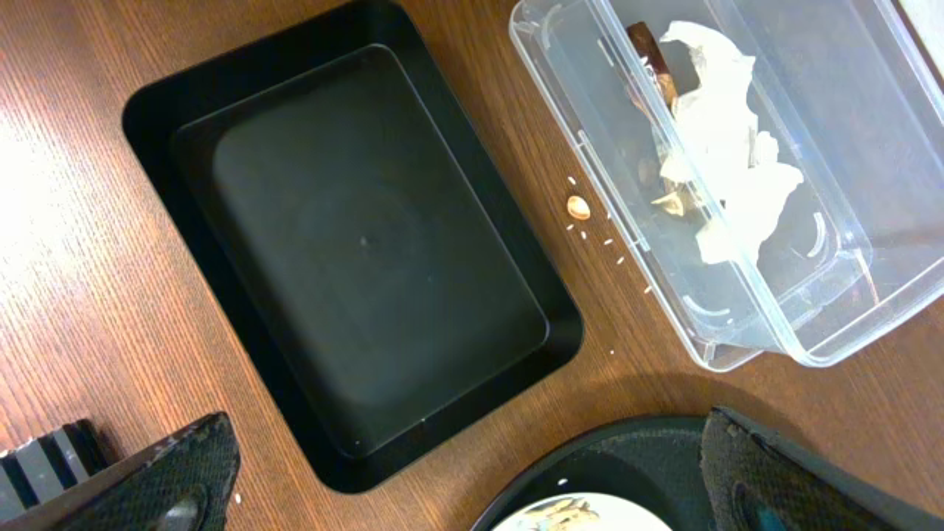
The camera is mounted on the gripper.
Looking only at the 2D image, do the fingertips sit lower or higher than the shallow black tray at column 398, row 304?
lower

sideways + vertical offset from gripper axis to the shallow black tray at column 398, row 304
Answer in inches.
left: 2.0 in and down: 3.8 in

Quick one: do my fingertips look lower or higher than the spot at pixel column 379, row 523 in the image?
higher

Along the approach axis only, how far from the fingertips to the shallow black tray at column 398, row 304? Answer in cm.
21.4 cm

